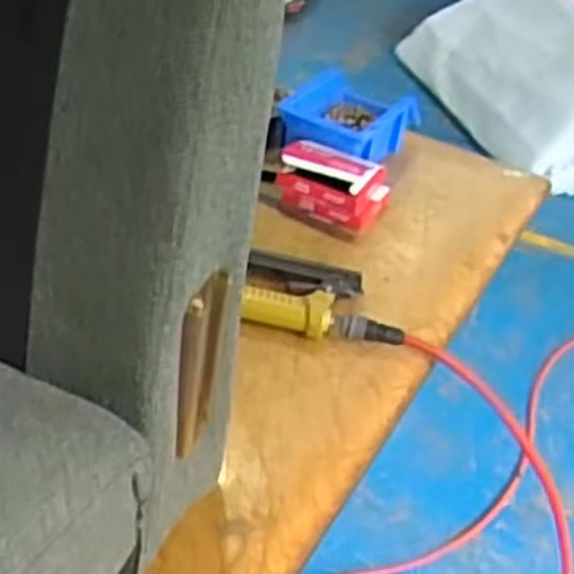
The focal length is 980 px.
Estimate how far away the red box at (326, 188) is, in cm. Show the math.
Edge pixels: (278, 171), (384, 207)
True size: about 13.5 cm
Apparent size = sqrt((384 - 278)^2 + (207 - 171)^2) = 112 px
Depth = focal length * true size / apparent size = 980 * 13.5 / 112 = 118.1 cm
